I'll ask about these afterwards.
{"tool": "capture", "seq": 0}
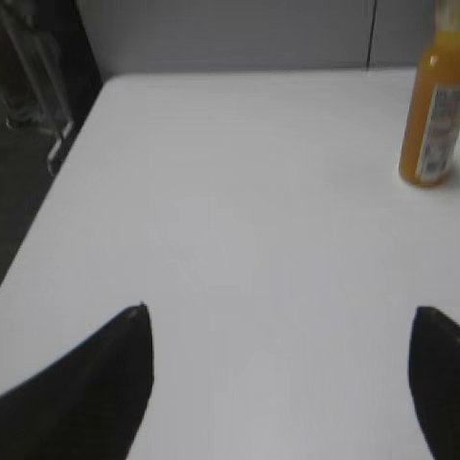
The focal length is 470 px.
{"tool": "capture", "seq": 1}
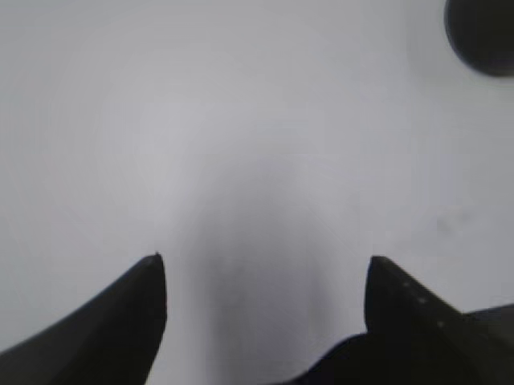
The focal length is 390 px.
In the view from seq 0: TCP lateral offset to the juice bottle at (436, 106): right 154 mm
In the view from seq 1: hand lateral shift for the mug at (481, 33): right 162 mm
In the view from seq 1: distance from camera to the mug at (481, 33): 295 mm
